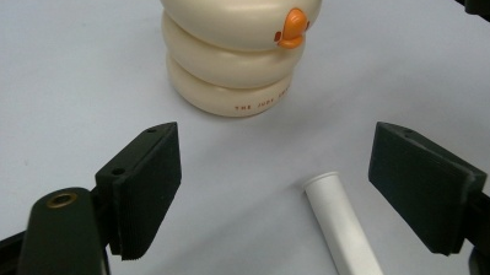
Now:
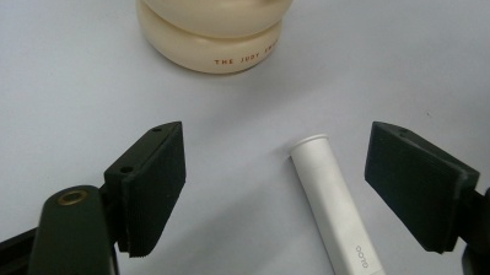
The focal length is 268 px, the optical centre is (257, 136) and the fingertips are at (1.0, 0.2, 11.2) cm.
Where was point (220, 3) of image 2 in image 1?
[238, 61]
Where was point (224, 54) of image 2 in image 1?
[242, 101]
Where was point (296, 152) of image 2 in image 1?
[310, 188]
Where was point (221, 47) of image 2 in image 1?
[239, 95]
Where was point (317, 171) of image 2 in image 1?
[329, 205]
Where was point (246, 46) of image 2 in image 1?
[261, 93]
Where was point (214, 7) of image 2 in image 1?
[233, 64]
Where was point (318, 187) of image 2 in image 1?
[331, 219]
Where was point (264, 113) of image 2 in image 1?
[279, 152]
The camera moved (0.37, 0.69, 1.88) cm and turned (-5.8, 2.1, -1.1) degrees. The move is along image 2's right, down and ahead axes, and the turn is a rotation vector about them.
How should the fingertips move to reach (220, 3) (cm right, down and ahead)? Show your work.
Match in image 1: (238, 61)
Lens distortion: small
Corrected for the turn = (238, 61) rotated by (5.8, -2.1, 1.1) degrees = (229, 30)
Parallax in y = 30 - 3 = 27 px
Pixels from centre = 30 - 136 = -106 px
Depth = (focal length × move down - pixels from centre × move ahead) / parallax = (268 × 0.69 - (-106) × 1.88) / 27 = (184.92 - (-199.28)) / 27 = 384.2 / 27 = 14.2 cm
Right of the camera = (x - centre x) × depth / focal length = (220 - 257) × 14.2 / 268 = -2.0 cm
Down from the camera = (y - centre y) × depth / focal length = (3 - 136) × 14.2 / 268 = -7.0 cm
Offset = (right, down, depth) - fingertips = (-2.0, -7.0, 14.2) - (1.0, 0.2, 11.2) = (-3.0, -7.2, 3.0) cm
Between the fingers? no
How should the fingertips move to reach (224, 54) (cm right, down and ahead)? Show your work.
Match in image 1: (242, 101)
Lens distortion: small
Corrected for the turn = (242, 101) rotated by (5.8, -2.1, 1.1) degrees = (233, 72)
Parallax in y = 72 - 54 = 18 px
Pixels from centre = 72 - 136 = -64 px
Depth = (focal length × move down - pixels from centre × move ahead) / parallax = (268 × 0.69 - (-64) × 1.88) / 18 = (184.92 - (-120.32)) / 18 = 305.24 / 18 = 17.0 cm
Right of the camera = (x - centre x) × depth / focal length = (224 - 257) × 17.0 / 268 = -2.1 cm
Down from the camera = (y - centre y) × depth / focal length = (54 - 136) × 17.0 / 268 = -5.2 cm
Offset = (right, down, depth) - fingertips = (-2.1, -5.2, 17.0) - (1.0, 0.2, 11.2) = (-3.1, -5.4, 5.8) cm
Between the fingers? no
